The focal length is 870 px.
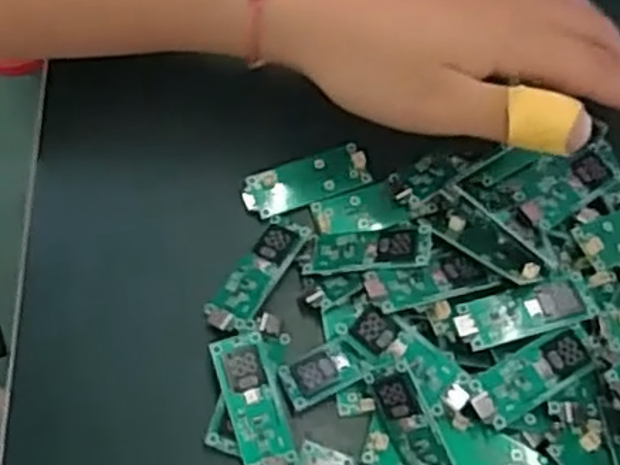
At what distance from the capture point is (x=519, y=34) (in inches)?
12.12

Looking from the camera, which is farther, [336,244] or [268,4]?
[336,244]

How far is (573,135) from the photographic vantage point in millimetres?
289

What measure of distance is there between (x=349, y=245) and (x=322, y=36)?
79mm

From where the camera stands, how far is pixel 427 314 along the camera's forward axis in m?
0.314

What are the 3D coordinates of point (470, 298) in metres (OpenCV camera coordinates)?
(0.058, 0.024, 0.317)

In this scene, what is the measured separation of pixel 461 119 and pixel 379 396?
0.329 feet

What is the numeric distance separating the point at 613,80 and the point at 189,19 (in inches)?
6.03

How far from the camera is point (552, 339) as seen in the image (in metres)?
0.308

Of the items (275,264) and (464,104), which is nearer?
(464,104)

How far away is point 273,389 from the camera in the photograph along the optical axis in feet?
1.022

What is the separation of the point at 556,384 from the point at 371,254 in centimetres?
8.0

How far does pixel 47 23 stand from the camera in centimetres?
31.0

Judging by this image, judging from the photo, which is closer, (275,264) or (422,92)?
(422,92)

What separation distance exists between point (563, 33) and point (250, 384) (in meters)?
0.167

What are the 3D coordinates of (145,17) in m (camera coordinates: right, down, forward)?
(-0.058, -0.076, 0.310)

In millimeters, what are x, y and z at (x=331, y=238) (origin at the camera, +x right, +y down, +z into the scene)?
(8, 2, 336)

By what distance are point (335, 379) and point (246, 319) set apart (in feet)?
0.130

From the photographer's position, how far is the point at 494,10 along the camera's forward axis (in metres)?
0.309

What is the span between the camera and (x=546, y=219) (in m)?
0.333

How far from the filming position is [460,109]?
0.985 feet
